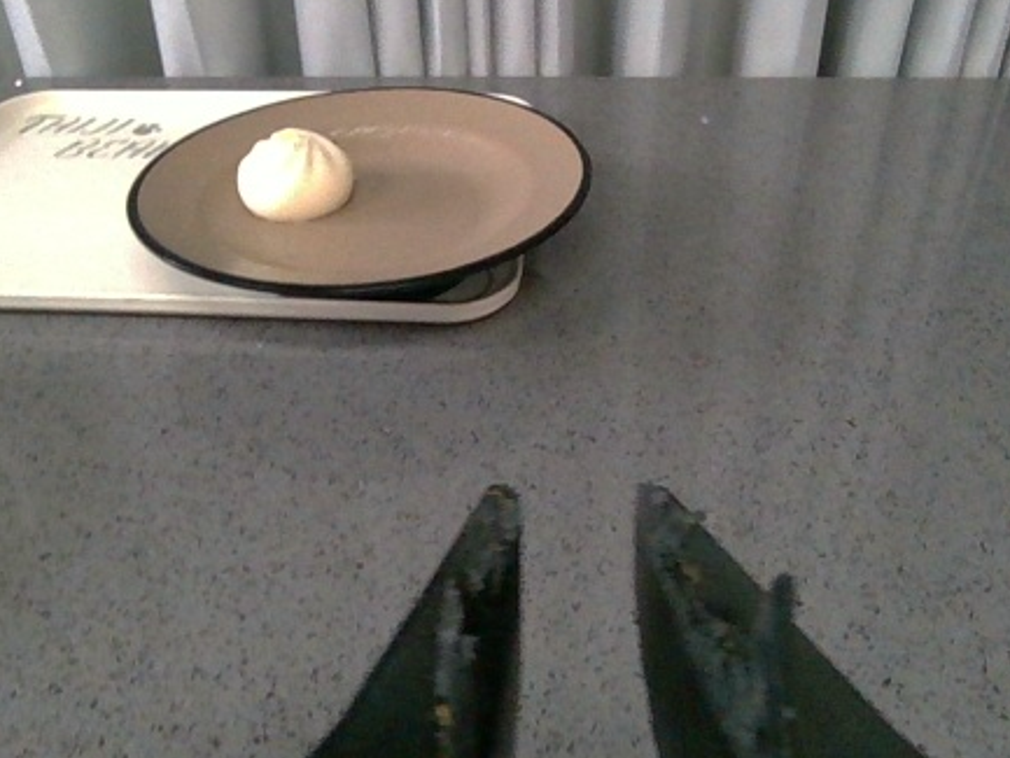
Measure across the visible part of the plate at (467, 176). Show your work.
Real size ≈ 21.5 cm
Opposite edges: (129, 193), (584, 193)
Size in pixels = 584 - 129 = 455 px
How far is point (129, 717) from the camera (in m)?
0.267
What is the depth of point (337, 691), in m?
0.271
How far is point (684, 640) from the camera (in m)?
0.075
